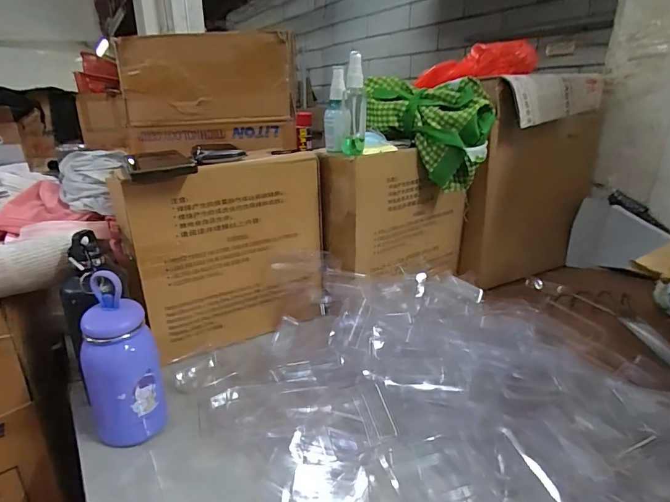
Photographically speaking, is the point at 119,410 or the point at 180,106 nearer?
the point at 119,410

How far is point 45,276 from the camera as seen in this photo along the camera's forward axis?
454mm

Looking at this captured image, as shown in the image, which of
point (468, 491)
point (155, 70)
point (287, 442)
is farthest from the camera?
point (155, 70)

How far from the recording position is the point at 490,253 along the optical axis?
83.4 cm

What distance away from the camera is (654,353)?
1.937 ft

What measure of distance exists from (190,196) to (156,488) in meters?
0.336

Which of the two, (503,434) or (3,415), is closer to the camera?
(503,434)

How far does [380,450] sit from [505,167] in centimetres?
58.2

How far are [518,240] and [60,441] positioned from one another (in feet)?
2.929

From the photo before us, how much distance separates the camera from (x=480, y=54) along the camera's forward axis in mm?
760

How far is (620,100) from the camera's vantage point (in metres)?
0.886

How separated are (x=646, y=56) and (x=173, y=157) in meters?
0.893

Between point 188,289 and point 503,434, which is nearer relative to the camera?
point 503,434

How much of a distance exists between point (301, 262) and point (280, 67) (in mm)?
386

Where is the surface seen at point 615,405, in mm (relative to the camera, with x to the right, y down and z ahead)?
(338, 187, 527)

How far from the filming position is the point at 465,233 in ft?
2.643

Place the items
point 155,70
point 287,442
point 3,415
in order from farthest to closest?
point 155,70 > point 3,415 > point 287,442

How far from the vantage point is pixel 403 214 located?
693 mm

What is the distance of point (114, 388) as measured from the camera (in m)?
0.410

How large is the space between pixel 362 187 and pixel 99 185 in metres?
0.402

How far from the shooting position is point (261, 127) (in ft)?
2.618

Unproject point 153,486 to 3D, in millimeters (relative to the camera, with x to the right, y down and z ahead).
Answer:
(-181, 235, 400)

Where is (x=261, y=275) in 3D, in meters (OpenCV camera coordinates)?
(-0.115, 0.037, 0.629)
